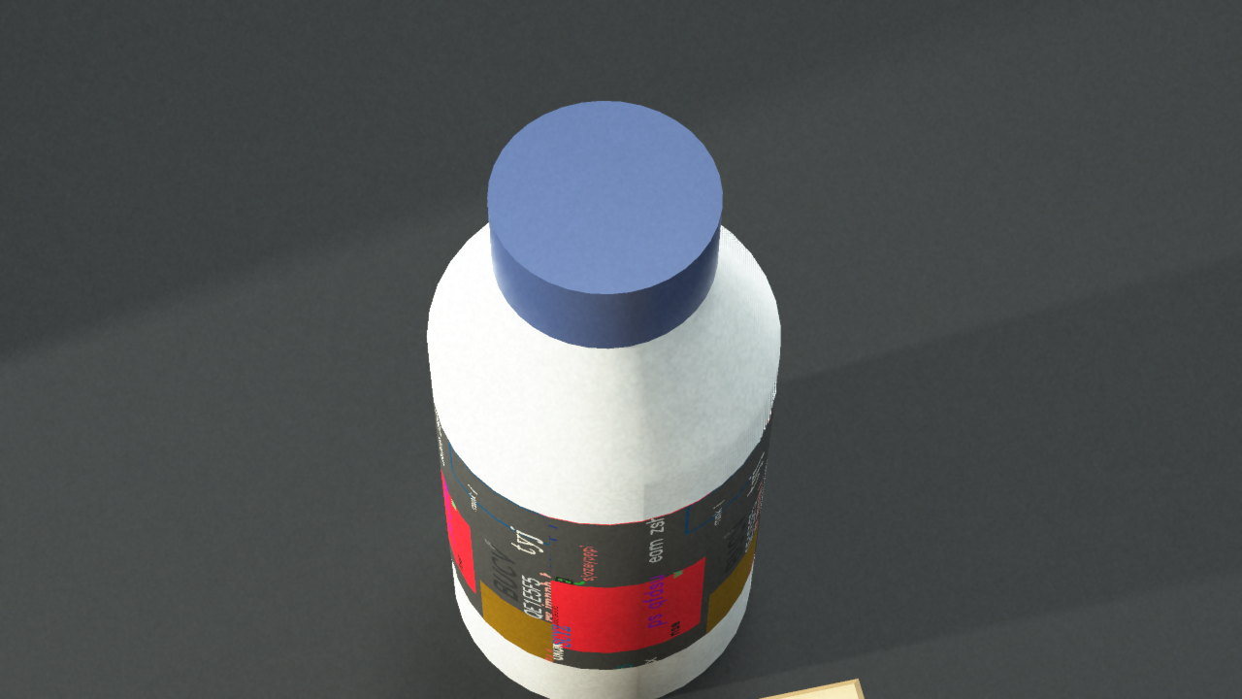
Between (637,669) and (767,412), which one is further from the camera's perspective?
(637,669)

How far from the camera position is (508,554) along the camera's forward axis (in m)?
0.35

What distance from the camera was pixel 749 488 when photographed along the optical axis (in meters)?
0.35

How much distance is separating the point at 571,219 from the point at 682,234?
1.4cm

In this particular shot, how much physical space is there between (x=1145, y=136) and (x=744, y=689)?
135 mm

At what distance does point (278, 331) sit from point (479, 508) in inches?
3.63

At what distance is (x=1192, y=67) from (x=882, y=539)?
0.389ft

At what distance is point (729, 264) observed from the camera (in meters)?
0.33

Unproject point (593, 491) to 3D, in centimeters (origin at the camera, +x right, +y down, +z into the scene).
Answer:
(-0.4, 1.9, 32.4)

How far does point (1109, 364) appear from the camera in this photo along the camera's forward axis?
1.381 feet

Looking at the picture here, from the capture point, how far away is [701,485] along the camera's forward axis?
1.085 ft

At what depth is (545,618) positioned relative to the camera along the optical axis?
1.186 feet

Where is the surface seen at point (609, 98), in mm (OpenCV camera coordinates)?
(-2, -47, 450)

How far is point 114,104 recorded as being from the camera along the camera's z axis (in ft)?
1.47

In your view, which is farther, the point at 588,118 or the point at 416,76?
the point at 416,76

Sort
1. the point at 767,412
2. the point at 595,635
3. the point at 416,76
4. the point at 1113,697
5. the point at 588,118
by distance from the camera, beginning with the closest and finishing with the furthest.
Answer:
the point at 588,118 → the point at 767,412 → the point at 595,635 → the point at 1113,697 → the point at 416,76

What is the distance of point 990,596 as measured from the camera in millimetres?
397

